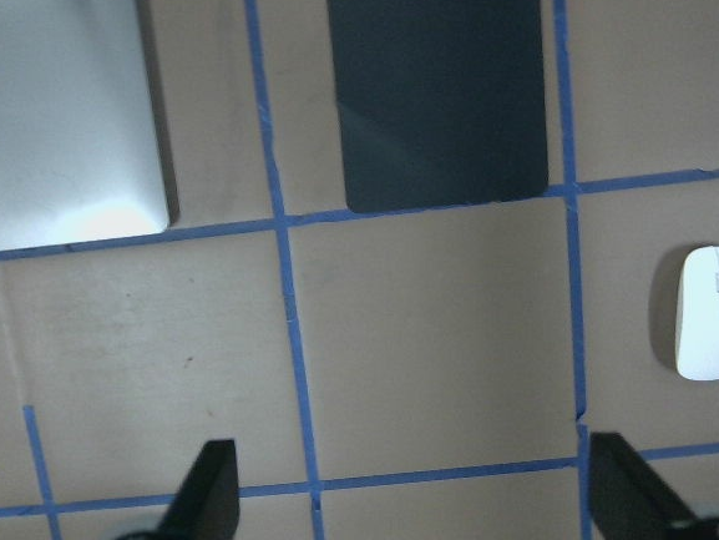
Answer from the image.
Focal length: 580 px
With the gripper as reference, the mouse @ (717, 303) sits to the right.
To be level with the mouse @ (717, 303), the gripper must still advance 29 cm.
